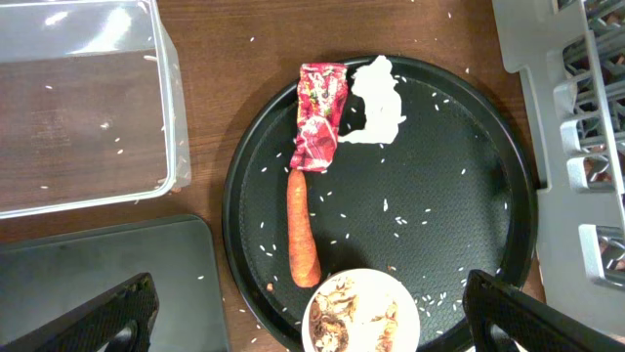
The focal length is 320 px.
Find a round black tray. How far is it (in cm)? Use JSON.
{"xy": [452, 171], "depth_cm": 38.4}
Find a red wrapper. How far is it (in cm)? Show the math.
Position in the image: (322, 87)
Opposite edges: (315, 170), (324, 63)
Apparent size = √((324 - 315)² + (170 - 63)²) = 107 px
Physical size ≈ 11.7 cm
Distance = focal length · physical size / apparent size = 320 · 11.7 / 107 = 35.0 cm
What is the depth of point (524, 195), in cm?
37.7
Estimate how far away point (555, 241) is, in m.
0.364
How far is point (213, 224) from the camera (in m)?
0.359
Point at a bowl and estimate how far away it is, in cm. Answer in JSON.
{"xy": [367, 278], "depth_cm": 34.5}
